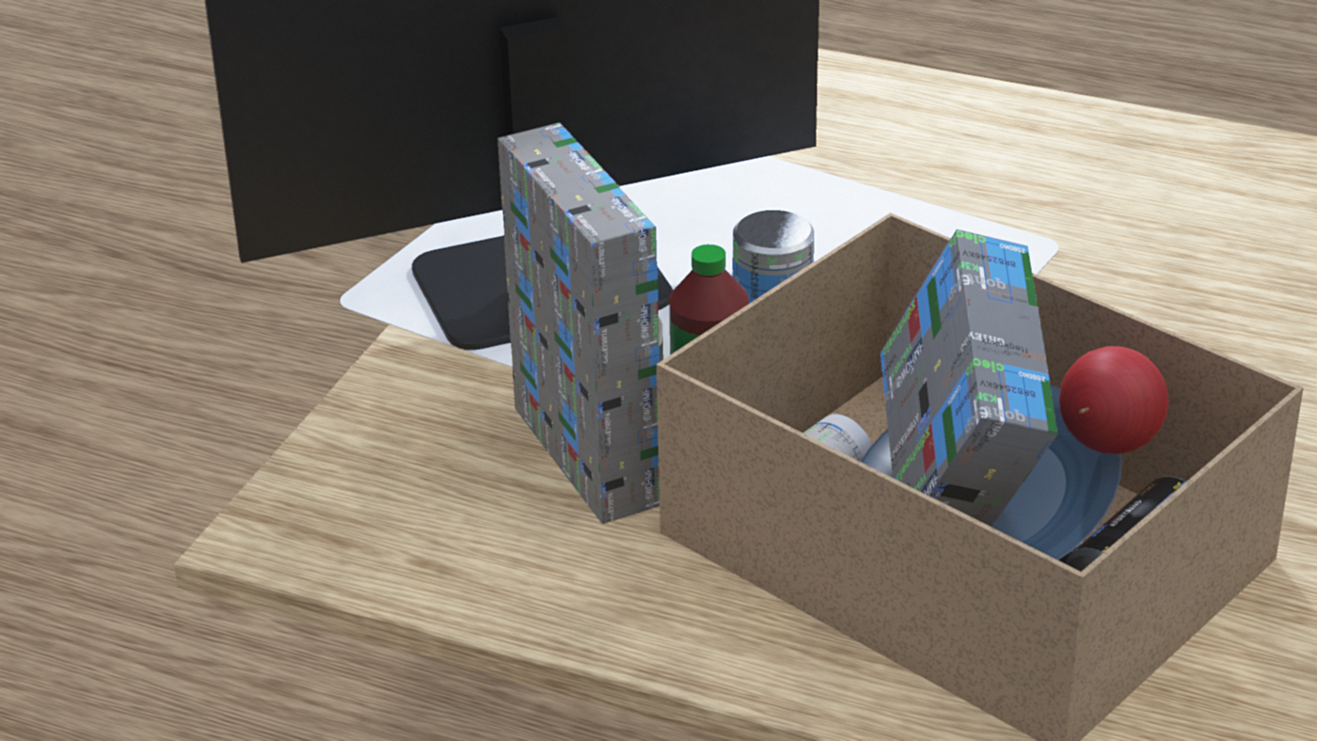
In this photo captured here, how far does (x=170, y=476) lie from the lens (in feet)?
11.88

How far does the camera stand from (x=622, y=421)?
6.638ft

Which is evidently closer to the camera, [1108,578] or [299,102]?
[1108,578]

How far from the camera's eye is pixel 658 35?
7.422 ft

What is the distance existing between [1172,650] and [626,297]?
502 mm

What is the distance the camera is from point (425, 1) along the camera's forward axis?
216.2 cm

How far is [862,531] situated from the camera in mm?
1883

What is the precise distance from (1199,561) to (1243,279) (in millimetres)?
536

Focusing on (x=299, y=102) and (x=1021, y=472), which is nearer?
(x=1021, y=472)

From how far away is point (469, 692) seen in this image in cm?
323.1

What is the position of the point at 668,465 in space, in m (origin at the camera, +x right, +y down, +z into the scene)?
(0.008, 0.077, 2.012)

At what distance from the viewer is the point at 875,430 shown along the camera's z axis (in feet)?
7.11

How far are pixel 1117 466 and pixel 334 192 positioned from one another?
0.75 metres

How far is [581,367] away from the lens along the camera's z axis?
201.2cm

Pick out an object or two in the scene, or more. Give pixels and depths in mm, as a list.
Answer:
- box (582, 319): 1979 mm

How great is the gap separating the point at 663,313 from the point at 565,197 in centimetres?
37.4

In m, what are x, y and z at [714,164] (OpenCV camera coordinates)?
(0.053, -0.195, 2.361)

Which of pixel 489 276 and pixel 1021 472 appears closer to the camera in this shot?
pixel 1021 472
